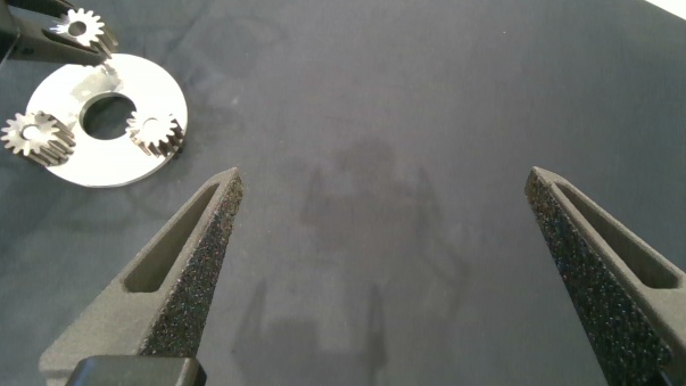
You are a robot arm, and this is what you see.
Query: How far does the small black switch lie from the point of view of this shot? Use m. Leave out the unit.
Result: Not visible
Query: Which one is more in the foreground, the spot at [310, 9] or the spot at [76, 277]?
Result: spot at [76, 277]
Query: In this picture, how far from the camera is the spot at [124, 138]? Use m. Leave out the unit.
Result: 0.348
